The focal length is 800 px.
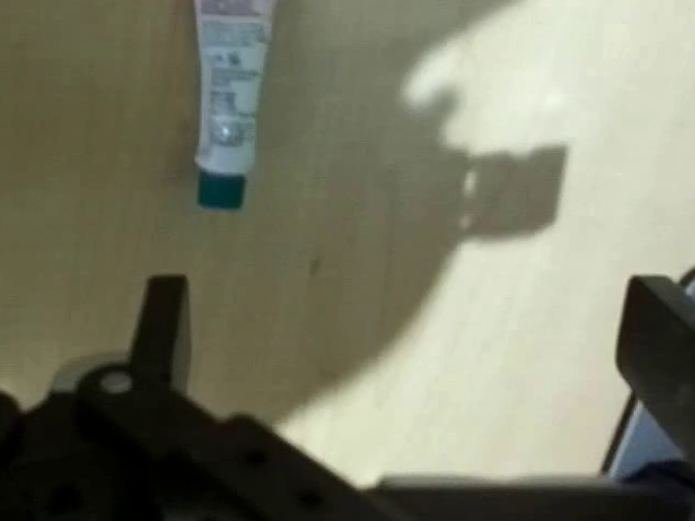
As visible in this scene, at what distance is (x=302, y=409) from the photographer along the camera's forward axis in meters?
0.258

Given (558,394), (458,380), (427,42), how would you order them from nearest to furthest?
(427,42)
(458,380)
(558,394)

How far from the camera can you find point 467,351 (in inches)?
11.29

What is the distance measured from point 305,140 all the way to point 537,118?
0.083m

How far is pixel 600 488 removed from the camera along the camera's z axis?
0.102m

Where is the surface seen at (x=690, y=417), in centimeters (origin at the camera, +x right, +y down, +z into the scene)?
(5.7, 2.6, 14.5)

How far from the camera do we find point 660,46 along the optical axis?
277 mm

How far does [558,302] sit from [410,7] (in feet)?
0.429

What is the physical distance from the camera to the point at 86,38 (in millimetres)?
178

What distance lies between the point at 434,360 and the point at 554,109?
3.62 inches

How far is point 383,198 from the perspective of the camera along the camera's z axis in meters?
0.242

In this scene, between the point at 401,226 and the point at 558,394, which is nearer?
the point at 401,226

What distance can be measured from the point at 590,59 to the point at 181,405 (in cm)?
20.3

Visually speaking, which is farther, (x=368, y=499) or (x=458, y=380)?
(x=458, y=380)

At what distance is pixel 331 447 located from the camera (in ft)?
0.888

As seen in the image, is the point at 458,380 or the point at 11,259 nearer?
the point at 11,259

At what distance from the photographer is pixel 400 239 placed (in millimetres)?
252

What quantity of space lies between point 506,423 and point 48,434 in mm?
231

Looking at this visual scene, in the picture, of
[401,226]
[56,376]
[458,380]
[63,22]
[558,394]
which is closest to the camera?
[63,22]

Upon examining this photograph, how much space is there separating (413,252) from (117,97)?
109mm

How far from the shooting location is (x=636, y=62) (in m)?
0.275

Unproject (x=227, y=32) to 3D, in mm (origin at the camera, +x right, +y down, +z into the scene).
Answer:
(-29, -56, 191)

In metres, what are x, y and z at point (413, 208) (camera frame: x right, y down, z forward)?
(0.020, -0.016, 0.250)
